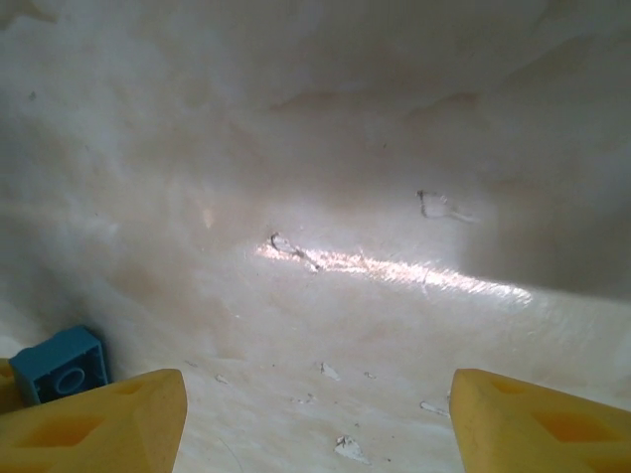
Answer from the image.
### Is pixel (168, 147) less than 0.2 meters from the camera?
yes

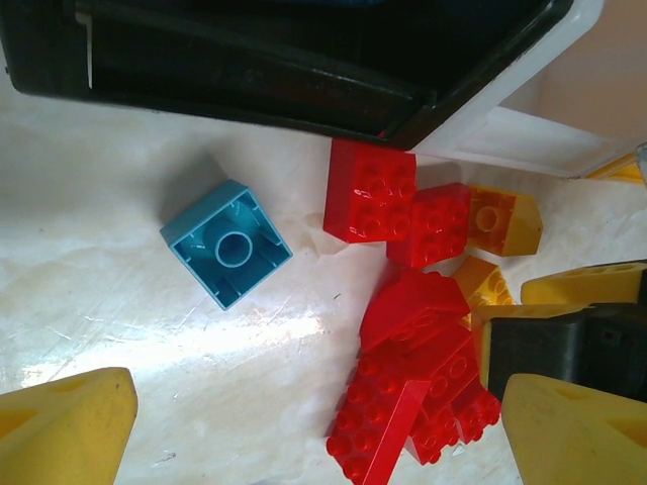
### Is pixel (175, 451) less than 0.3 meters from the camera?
yes

